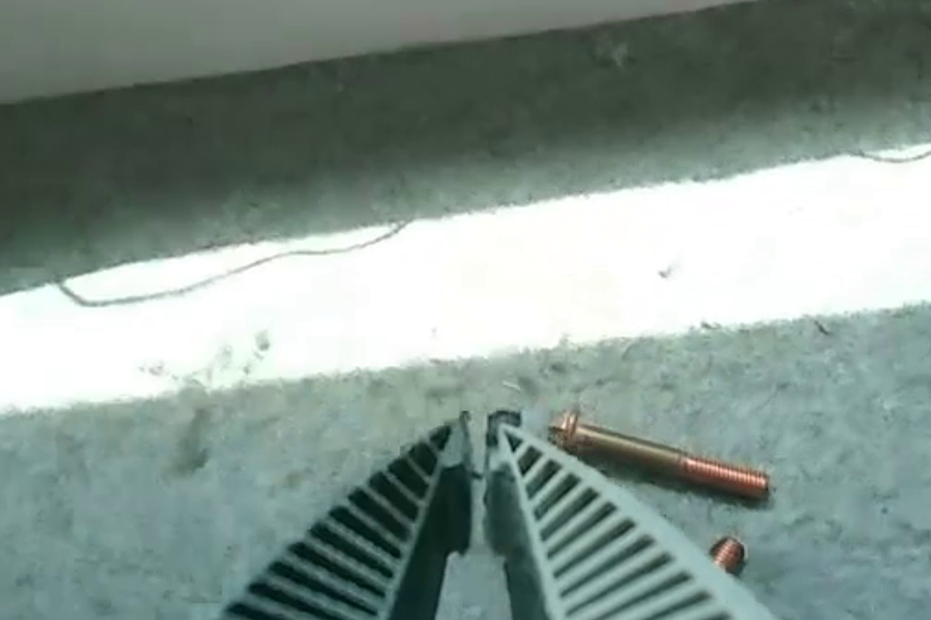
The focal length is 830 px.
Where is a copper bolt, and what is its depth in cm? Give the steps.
Location: (582, 437)
Endpoints: (553, 424), (767, 495)
Span in pixels = √((767 - 553)² + (495 - 424)²) = 225 px
Actual span ≈ 7.3 cm
Depth = focal length · actual span / span in pixels = 830 · 7.3 / 225 = 26.9 cm
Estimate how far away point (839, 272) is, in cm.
33.5
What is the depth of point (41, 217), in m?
0.377
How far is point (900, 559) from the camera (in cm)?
26.3
